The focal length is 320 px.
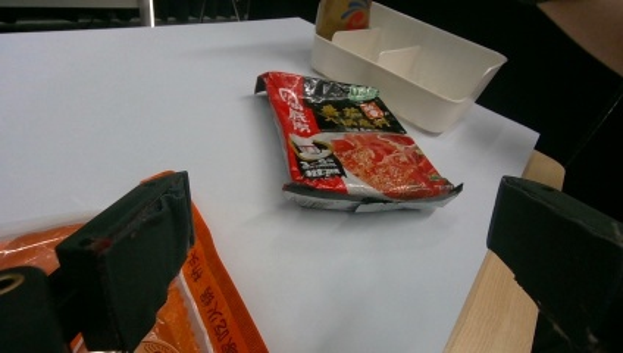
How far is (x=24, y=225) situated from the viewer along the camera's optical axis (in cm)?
18.1

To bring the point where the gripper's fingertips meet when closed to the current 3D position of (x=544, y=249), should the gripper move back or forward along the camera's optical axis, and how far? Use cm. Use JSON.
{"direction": "back", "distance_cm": 4.2}

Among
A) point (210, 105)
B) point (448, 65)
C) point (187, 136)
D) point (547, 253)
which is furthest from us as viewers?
point (448, 65)

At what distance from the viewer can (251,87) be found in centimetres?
38.0

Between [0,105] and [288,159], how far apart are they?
0.772 ft

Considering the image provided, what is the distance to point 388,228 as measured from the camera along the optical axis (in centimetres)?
25.2

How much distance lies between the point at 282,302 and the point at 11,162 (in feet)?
0.670

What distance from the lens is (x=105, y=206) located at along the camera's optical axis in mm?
204

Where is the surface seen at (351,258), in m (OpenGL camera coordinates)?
(0.028, -0.056, -0.221)

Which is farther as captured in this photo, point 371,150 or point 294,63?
point 294,63

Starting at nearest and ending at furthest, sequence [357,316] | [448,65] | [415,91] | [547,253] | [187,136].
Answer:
[547,253]
[357,316]
[187,136]
[415,91]
[448,65]

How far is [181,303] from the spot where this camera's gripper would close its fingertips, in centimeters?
10.4

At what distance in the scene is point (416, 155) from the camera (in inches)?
11.56

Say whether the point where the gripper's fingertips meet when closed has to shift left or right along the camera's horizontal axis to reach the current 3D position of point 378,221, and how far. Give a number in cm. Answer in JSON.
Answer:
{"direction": "right", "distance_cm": 4.4}

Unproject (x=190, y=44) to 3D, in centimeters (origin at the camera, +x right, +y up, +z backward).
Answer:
(-16.6, 18.0, -43.3)

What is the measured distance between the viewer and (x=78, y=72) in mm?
315

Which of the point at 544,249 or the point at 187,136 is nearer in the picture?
the point at 544,249

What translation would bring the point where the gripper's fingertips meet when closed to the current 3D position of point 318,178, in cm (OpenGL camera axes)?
(-0.5, 0.6, -10.9)

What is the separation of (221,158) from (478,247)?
0.225 meters

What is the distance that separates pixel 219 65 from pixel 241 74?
0.105 ft

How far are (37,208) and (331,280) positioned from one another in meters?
0.185

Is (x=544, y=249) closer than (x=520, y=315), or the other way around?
(x=544, y=249)

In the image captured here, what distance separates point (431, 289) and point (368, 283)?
0.046 meters

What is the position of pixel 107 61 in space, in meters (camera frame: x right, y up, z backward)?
(-0.224, 0.127, -0.348)

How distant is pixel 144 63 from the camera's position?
1.187ft

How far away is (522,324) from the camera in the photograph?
0.757 ft

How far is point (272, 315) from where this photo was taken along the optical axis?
0.176 metres
